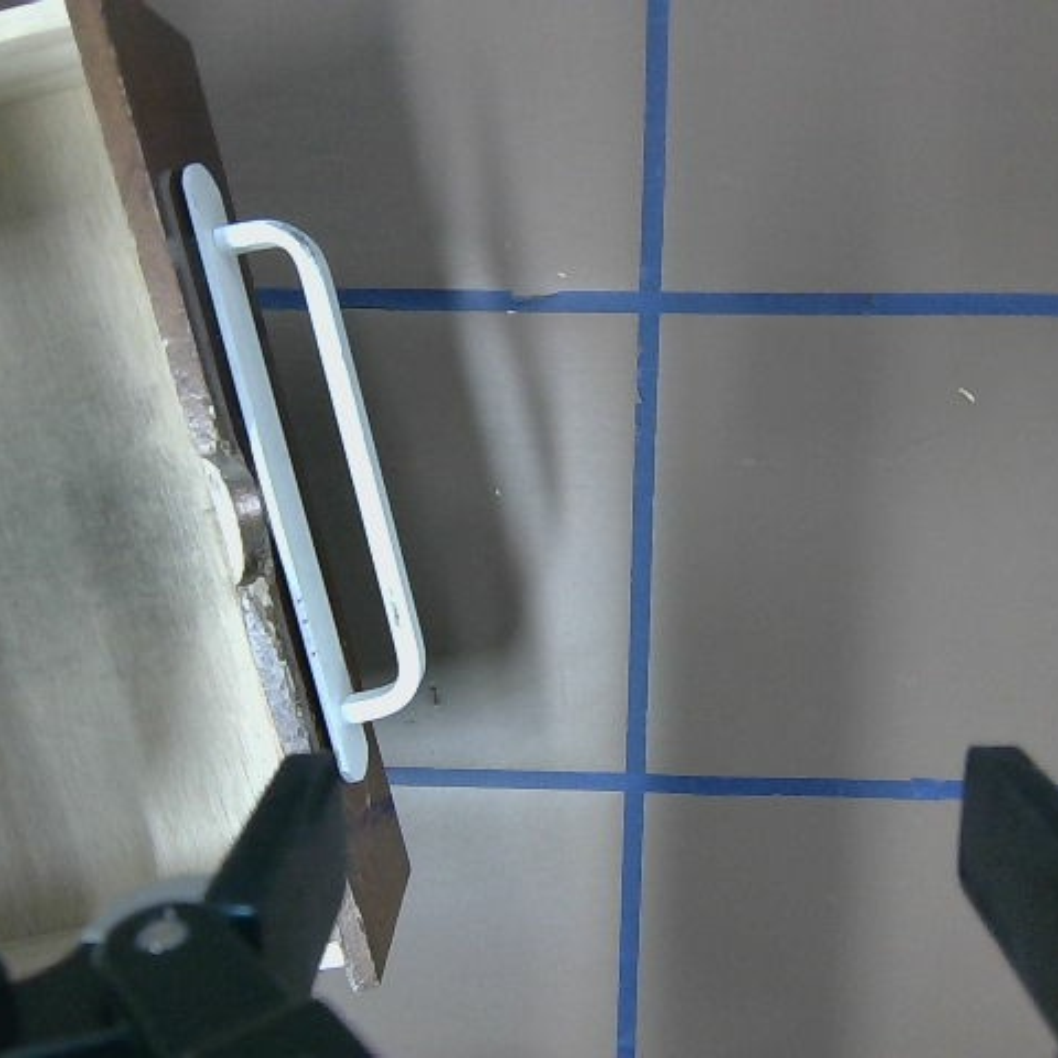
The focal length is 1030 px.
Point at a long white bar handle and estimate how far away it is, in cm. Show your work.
Position in the image: (221, 241)
Opposite edges: (254, 222), (383, 714)
Size in the image = sqrt((383 - 254)^2 + (714 - 222)^2) = 509 px
Actual size: about 16.2 cm
Depth = focal length * actual size / size in the image = 1030 * 16.2 / 509 = 32.8 cm
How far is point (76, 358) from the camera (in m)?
0.380
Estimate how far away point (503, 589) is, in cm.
50.1
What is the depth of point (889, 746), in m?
0.511
